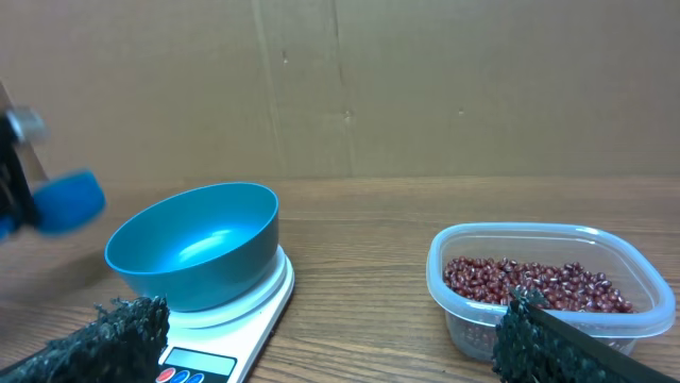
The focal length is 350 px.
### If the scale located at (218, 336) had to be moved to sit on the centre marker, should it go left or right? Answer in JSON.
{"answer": "right"}

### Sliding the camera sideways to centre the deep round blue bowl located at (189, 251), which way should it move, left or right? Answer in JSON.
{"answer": "left"}

